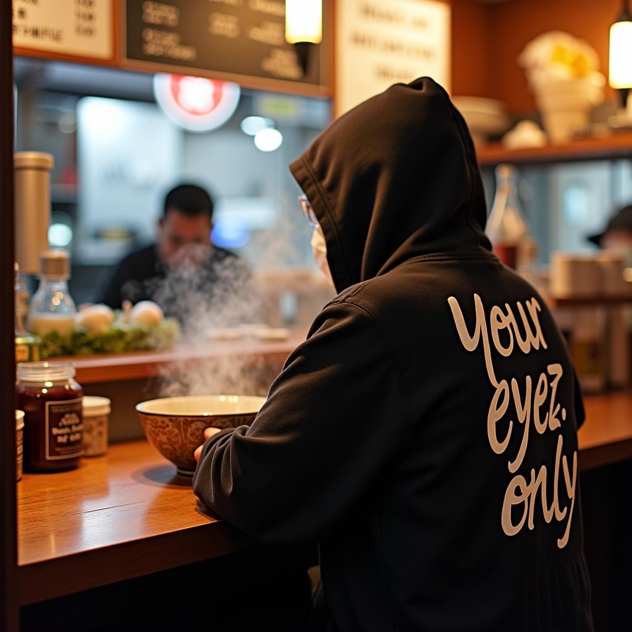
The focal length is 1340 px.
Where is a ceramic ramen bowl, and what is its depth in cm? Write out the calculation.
Position in the image: (191, 423)
Edge pixels: (146, 436), (265, 400)
Size in pixels = √((265 - 146)² + (436 - 400)²) = 124 px
Physical size ≈ 19.2 cm
Depth = focal length × physical size / size in pixels = 1340 × 19.2 / 124 = 207.5 cm
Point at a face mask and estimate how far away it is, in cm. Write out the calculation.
Position in the image: (320, 252)
Edge pixels: (315, 228), (332, 284)
Size in pixels = √((332 - 315)² + (284 - 228)²) = 59 px
Physical size ≈ 9.1 cm
Depth = focal length × physical size / size in pixels = 1340 × 9.1 / 59 = 206.7 cm
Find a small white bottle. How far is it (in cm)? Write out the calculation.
Position in the image: (52, 296)
Edge pixels: (49, 332), (56, 250)
Size in pixels = √((56 - 49)² + (332 - 250)²) = 82 px
Physical size ≈ 15.0 cm
Depth = focal length × physical size / size in pixels = 1340 × 15.0 / 82 = 245.1 cm
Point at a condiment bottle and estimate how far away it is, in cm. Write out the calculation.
Position in the image: (50, 415)
Edge pixels: (45, 362), (55, 471)
Size in pixels = √((55 - 45)² + (471 - 362)²) = 109 px
Physical size ≈ 17.1 cm
Depth = focal length × physical size / size in pixels = 1340 × 17.1 / 109 = 210.2 cm
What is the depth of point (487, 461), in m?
1.83
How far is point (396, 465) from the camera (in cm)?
180.2
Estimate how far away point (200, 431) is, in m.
2.04
